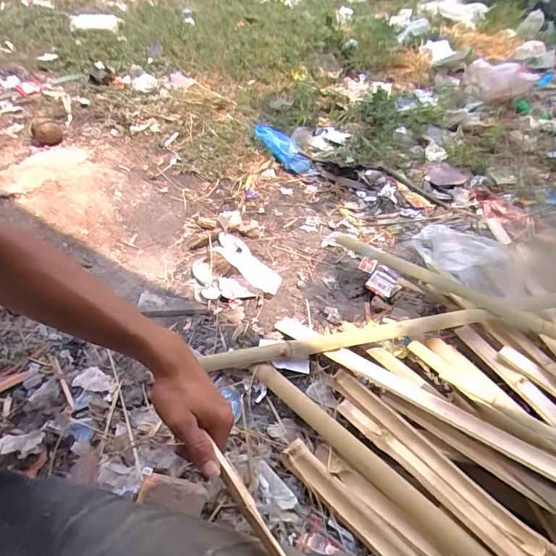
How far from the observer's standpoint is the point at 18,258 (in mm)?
426

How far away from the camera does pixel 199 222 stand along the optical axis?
108.3 centimetres

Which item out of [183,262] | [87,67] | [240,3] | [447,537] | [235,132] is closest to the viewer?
[447,537]

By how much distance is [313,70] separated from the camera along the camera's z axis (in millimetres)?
1803

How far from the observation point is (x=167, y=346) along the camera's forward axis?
0.448 meters

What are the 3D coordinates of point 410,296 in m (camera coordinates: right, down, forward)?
(0.320, 0.044, 1.002)

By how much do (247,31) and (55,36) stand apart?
2.604 feet

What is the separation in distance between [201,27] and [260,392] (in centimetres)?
175.9

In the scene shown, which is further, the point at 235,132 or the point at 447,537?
the point at 235,132

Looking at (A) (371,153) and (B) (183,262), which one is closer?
(B) (183,262)

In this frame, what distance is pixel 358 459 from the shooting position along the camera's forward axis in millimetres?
699

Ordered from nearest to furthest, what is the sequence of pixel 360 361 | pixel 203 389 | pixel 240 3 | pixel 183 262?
pixel 203 389, pixel 360 361, pixel 183 262, pixel 240 3

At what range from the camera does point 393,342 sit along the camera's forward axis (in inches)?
35.26

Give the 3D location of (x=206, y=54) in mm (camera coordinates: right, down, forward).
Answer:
(-289, -906, 1688)

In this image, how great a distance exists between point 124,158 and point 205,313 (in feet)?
2.010

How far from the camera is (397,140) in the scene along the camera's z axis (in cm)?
144.1

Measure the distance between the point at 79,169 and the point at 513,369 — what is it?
1.167 m

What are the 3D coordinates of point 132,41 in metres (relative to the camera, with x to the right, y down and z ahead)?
(-0.609, -0.987, 1.737)

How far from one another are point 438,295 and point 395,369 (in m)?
0.231

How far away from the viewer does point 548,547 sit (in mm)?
587

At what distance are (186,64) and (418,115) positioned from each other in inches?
36.10

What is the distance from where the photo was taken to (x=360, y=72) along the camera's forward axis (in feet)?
5.780

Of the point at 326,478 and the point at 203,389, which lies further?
the point at 326,478
